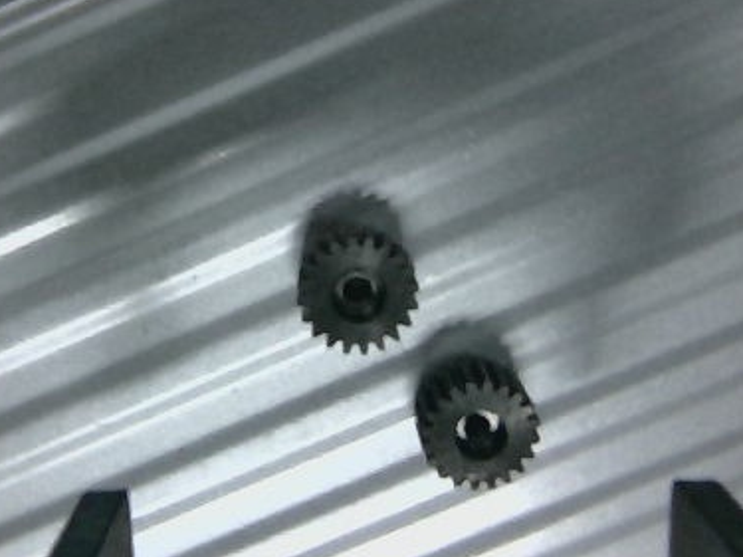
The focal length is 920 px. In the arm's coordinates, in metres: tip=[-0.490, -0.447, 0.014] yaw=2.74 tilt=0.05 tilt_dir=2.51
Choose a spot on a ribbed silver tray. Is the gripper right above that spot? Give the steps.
Ribbed silver tray: pixel (581, 0)
Going straight down, the gripper lands at: (383, 463)
Error right in the picture ≈ 0.037 m
Error up in the picture ≈ 0.087 m
Picture right, in the arm's axes = (cos(yaw), sin(yaw)) = (cos(2.74), sin(2.74)) = (-0.920, 0.391)
Picture up, in the arm's axes = (-sin(yaw), cos(yaw)) = (-0.391, -0.920)
Move = error right × picture right + error up × picture up = 0.037 × (-0.920, 0.391) + 0.087 × (-0.391, -0.920) = (-0.068, -0.066) m
Goal = tip + move = (-0.490, -0.447) + (-0.068, -0.066) = (-0.558, -0.513) m
Distance to move = √((-0.068)² + (-0.066)²) = 0.095 m
Lined up (within 0.02 m)? 0.095 ≥ 0.02, so no
